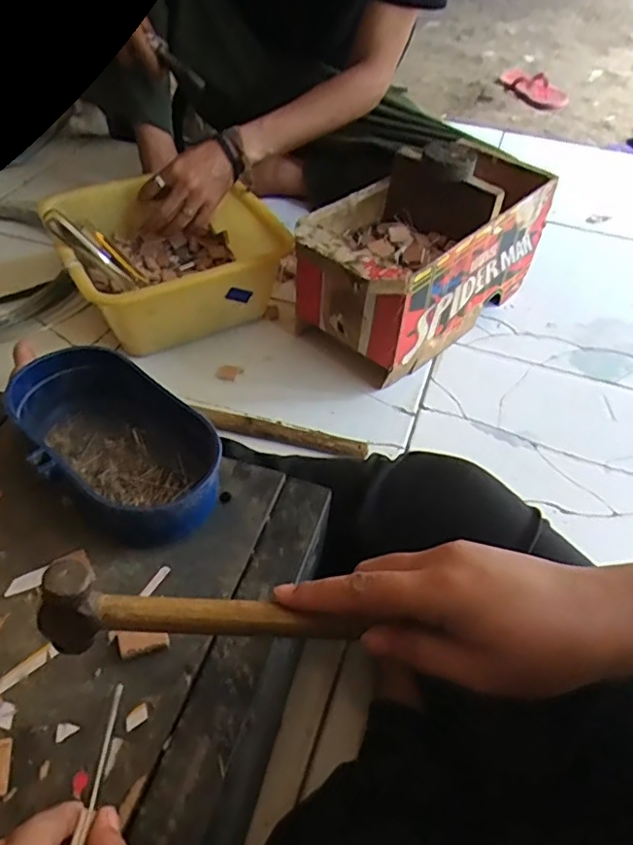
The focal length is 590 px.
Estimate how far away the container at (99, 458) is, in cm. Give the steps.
Edge pixels: (16, 370), (208, 517)
Real span: about 15.7 cm
Span in the image = sqrt((208 - 16)^2 + (517 - 370)^2) = 242 px
Distance = focal length * real span / span in the image = 590 * 15.7 / 242 = 38.3 cm
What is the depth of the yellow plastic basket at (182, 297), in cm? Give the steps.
Edge pixels: (54, 243), (294, 243)
Real span: about 32.7 cm
Span in the image = 294 - 54 = 240 px
Distance = focal length * real span / span in the image = 590 * 32.7 / 240 = 80.4 cm
